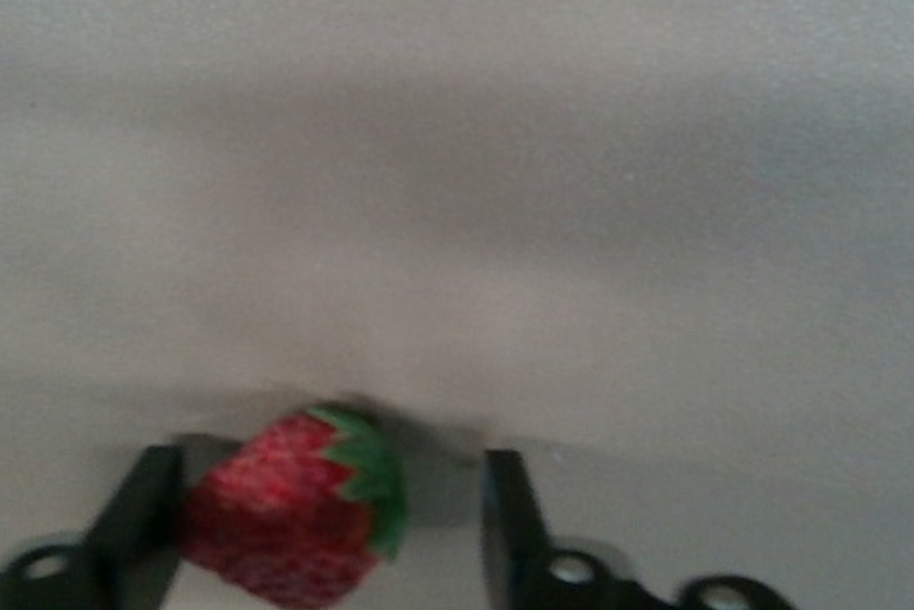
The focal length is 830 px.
> Determine whether the strawberry is wider than 2 centimeters.
yes
